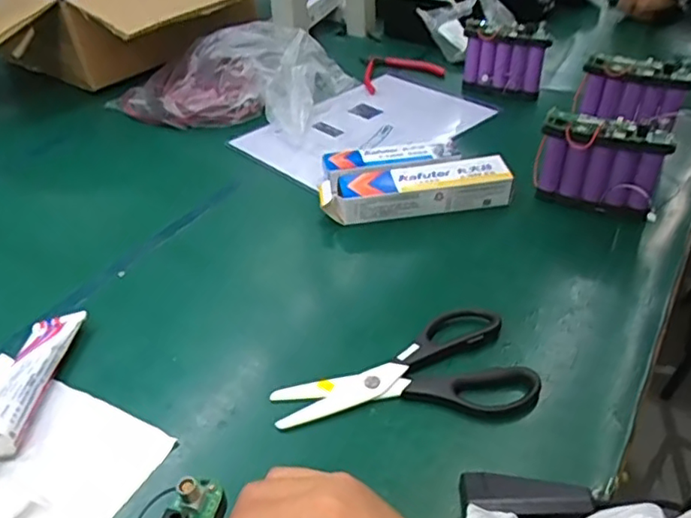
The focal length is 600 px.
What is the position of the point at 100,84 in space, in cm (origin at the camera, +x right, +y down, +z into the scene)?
(-37.2, -26.5, 90.8)

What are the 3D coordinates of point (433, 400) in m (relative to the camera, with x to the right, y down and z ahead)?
(0.063, 0.100, 0.424)

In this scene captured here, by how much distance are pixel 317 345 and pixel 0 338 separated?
10.76 inches

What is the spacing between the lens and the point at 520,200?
623 millimetres

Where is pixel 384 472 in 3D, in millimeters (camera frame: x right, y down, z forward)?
(25, 137, 383)

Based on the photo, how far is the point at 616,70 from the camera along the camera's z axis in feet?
2.253

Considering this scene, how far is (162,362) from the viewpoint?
47.7cm

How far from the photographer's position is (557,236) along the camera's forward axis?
0.582m

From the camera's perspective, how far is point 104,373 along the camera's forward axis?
0.470 meters

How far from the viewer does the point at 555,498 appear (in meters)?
0.322

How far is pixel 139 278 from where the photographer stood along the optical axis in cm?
55.9

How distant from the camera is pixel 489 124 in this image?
80.0 cm

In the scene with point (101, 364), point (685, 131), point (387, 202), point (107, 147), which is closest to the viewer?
point (101, 364)

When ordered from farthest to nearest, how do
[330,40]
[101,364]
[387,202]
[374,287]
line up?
1. [330,40]
2. [387,202]
3. [374,287]
4. [101,364]

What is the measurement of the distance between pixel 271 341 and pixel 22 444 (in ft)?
0.624

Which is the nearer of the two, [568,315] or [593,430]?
[593,430]

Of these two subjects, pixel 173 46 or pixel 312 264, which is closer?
pixel 312 264

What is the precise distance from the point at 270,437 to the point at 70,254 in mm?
330

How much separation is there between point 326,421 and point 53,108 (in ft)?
2.520

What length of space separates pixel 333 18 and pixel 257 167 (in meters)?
0.573

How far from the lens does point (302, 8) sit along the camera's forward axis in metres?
0.866

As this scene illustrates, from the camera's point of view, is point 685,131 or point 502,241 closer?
point 502,241

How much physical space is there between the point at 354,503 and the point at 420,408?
0.518ft
